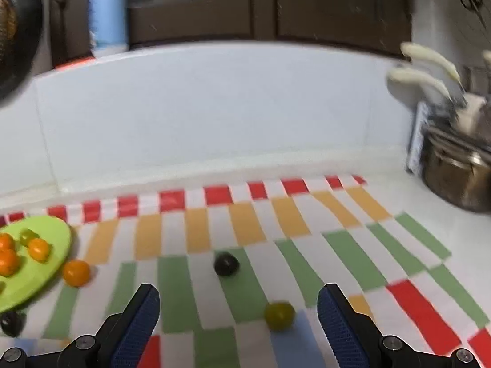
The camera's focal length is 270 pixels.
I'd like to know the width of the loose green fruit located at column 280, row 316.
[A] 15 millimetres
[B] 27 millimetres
[B] 27 millimetres

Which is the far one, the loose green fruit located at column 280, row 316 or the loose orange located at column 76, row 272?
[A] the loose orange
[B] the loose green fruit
[A] the loose orange

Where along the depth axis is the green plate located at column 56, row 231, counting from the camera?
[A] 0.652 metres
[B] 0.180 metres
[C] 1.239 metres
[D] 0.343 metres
[D] 0.343 metres

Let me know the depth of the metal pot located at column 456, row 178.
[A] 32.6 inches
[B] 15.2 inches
[B] 15.2 inches

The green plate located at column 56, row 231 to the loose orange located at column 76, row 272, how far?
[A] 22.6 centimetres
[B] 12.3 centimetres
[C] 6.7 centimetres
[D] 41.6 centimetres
[B] 12.3 centimetres

